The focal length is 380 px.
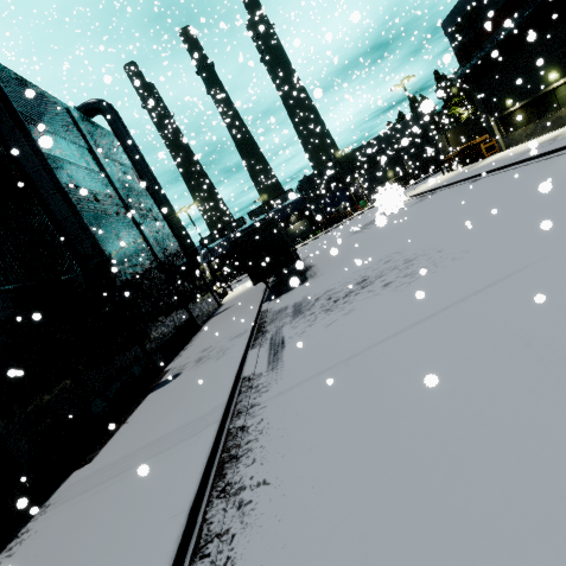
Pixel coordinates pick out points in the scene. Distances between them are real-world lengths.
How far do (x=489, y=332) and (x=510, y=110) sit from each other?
98.6 ft

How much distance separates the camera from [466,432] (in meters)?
3.94

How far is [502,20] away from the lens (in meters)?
25.8

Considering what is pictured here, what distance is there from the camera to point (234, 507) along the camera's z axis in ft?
15.5

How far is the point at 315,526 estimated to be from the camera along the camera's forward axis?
12.3 ft

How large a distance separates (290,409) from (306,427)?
917 millimetres

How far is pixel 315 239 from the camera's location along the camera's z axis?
196 ft

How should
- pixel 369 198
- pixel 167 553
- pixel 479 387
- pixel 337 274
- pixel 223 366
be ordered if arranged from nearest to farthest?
1. pixel 167 553
2. pixel 479 387
3. pixel 223 366
4. pixel 337 274
5. pixel 369 198

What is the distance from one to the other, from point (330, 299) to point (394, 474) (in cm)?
977

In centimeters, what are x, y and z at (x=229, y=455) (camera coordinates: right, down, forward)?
(-87, 282, 600)

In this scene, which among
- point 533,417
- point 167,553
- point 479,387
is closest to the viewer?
point 533,417

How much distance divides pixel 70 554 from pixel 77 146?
844 inches

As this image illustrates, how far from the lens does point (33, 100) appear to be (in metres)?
18.9

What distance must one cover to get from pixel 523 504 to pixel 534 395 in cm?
141

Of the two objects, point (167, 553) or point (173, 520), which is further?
point (173, 520)

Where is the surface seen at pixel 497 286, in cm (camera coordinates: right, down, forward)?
(399, 10, 713)

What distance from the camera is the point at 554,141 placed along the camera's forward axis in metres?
19.9

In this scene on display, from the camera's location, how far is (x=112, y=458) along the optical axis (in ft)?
27.4

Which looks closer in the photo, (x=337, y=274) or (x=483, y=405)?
(x=483, y=405)

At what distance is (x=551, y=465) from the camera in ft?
10.1

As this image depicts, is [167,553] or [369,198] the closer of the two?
[167,553]

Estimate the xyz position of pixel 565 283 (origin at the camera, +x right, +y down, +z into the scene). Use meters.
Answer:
(4.37, 0.02, 5.94)

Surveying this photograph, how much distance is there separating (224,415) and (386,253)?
37.1 ft
